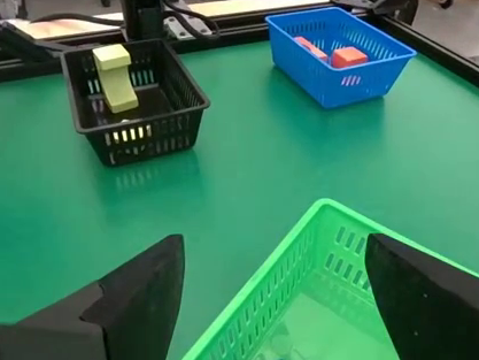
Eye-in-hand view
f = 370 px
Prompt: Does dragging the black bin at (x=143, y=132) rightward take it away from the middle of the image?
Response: no

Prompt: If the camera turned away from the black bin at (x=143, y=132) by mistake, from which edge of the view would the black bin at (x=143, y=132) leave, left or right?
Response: left

